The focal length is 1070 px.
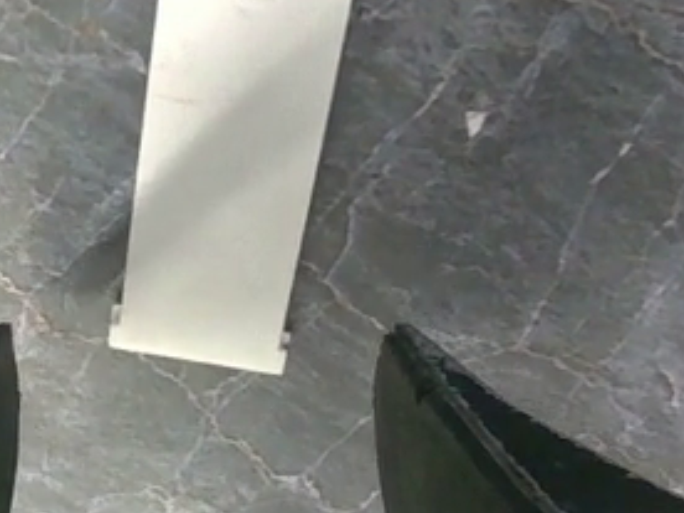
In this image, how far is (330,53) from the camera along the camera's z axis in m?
0.14

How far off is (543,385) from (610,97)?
4.6cm

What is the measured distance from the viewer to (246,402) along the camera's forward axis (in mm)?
167

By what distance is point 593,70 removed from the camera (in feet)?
0.47

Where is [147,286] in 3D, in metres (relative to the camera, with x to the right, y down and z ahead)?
(-0.029, 0.004, 0.156)

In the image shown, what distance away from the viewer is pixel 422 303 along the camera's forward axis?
0.16m

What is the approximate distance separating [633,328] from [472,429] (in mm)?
64

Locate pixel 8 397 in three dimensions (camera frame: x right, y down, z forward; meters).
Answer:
(-0.044, 0.018, 0.136)

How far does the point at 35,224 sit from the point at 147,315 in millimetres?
22

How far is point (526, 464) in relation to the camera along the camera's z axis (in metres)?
0.10

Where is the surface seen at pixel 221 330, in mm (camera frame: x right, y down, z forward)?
(-18, 11, 160)

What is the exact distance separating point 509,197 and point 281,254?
1.28 inches

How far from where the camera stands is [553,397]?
0.17 m

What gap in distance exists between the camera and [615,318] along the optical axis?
0.528 feet

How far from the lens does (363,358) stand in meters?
0.16

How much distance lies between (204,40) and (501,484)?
7.2 centimetres

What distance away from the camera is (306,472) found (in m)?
0.17

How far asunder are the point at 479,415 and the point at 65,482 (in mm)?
90
